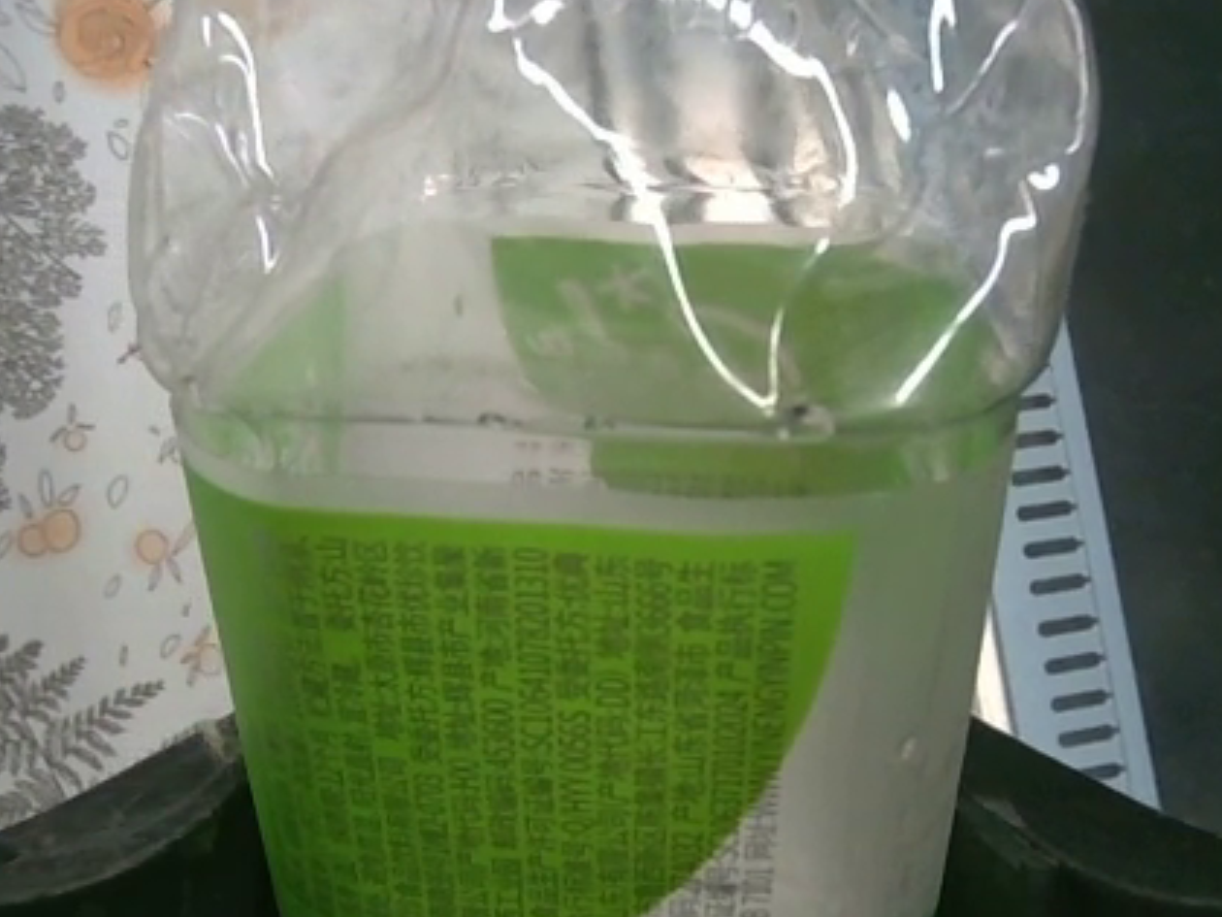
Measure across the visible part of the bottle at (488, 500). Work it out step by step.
Actual size ≈ 4.7 cm
Edge pixels: (196, 500), (1002, 500)
Apparent size = 1002 - 196 = 806 px
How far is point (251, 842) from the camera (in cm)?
8.8
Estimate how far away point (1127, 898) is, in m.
0.06
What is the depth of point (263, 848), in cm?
8.9
